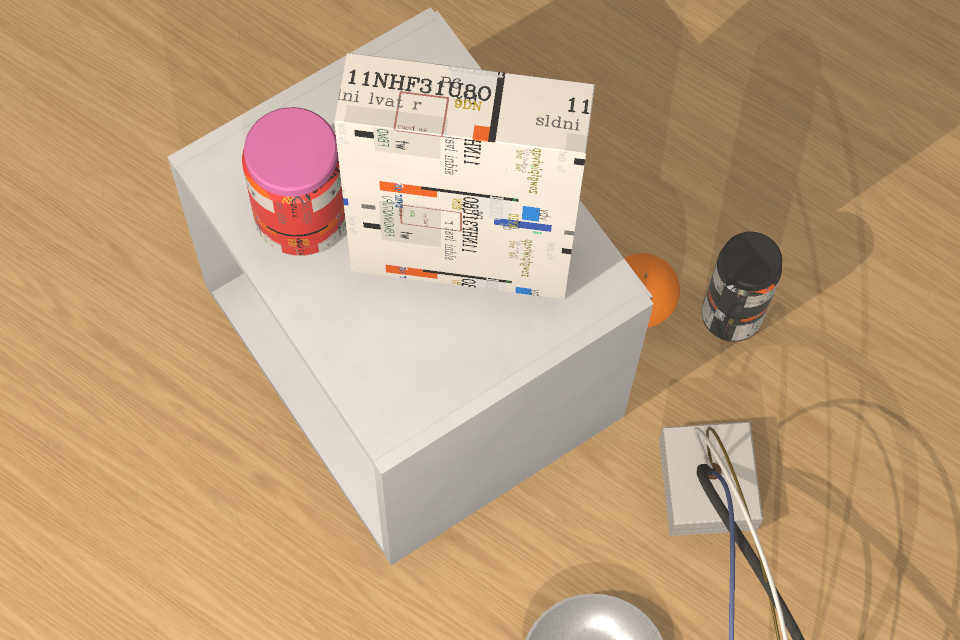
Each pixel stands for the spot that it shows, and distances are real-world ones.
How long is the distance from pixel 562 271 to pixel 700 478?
0.316 metres

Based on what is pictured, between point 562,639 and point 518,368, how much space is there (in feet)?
1.150

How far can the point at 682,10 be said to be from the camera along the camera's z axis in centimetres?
217.7

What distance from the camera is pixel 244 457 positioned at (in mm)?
1975

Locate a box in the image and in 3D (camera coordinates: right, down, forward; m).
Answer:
(461, 173), at (-0.014, -0.114, 1.505)

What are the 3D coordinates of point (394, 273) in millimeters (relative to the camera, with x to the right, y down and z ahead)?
(-75, -41, 1709)

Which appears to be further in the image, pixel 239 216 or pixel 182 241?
pixel 182 241

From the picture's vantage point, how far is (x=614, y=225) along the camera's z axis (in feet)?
6.815

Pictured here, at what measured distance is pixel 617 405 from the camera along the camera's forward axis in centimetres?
194.2

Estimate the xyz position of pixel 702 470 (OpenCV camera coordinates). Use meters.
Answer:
(0.215, 0.145, 1.876)

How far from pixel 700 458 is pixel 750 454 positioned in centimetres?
5.0

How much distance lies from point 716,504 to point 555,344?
0.812 feet

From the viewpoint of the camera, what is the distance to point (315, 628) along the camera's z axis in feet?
6.270

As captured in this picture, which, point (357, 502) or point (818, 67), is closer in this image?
point (357, 502)

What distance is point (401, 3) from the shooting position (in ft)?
7.133

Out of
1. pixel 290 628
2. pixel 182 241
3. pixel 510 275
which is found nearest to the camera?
pixel 510 275

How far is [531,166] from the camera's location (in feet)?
4.848

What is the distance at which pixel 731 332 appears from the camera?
200.0 centimetres
